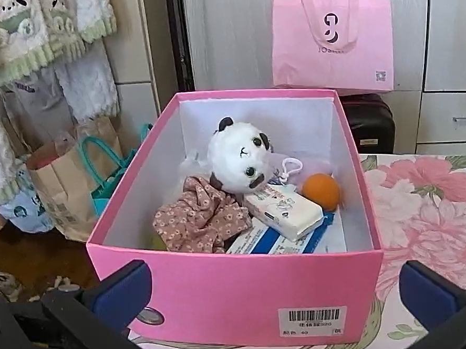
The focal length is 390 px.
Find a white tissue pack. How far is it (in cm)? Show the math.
Position in the image: (287, 207)
Edges: (269, 227), (295, 191)
Size in pixels = √((295 - 269)² + (227 - 191)²) = 44 px
Actual size ≈ 4.7 cm
Depth = focal length · actual size / size in pixels = 390 · 4.7 / 44 = 41.7 cm
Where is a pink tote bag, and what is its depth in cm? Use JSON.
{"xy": [332, 41], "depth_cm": 96.1}
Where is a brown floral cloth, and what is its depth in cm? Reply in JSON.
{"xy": [201, 222], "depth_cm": 35.7}
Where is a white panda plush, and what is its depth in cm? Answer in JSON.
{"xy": [239, 159], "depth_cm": 38.4}
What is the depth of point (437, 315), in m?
0.103
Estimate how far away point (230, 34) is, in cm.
106.6
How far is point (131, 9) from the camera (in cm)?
111.9
